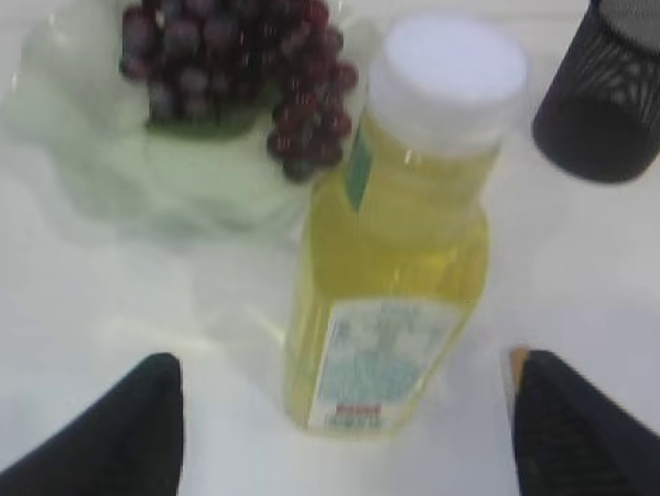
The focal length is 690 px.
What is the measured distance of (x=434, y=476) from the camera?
30.4cm

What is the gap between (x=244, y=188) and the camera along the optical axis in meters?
0.385

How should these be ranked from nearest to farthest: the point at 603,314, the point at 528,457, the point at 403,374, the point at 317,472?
the point at 528,457
the point at 403,374
the point at 317,472
the point at 603,314

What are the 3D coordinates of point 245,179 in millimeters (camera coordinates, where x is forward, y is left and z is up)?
(389, 48, 39)

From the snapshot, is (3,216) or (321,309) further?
(3,216)

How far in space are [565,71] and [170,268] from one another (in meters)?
0.250

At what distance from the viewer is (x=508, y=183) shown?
41.2 centimetres

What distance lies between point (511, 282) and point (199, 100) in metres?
0.205

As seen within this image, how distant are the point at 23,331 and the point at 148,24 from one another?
0.578 feet

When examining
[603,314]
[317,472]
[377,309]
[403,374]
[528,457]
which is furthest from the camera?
[603,314]

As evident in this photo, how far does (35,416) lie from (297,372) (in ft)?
0.387

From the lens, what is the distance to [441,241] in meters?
0.192

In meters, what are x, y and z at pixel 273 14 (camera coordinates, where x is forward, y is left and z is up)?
(0.376, 0.031, 0.128)

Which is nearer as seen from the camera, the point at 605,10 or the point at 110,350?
the point at 110,350

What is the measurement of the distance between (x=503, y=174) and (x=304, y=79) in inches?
5.25

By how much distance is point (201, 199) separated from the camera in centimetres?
37.8

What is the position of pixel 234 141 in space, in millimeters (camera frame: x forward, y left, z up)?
(405, 56, 63)

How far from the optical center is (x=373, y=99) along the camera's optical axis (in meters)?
0.166

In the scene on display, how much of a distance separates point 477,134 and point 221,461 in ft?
0.643

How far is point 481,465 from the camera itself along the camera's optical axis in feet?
1.016

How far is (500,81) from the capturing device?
15.8cm

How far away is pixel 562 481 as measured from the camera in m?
0.100

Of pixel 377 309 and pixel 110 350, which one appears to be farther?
pixel 110 350
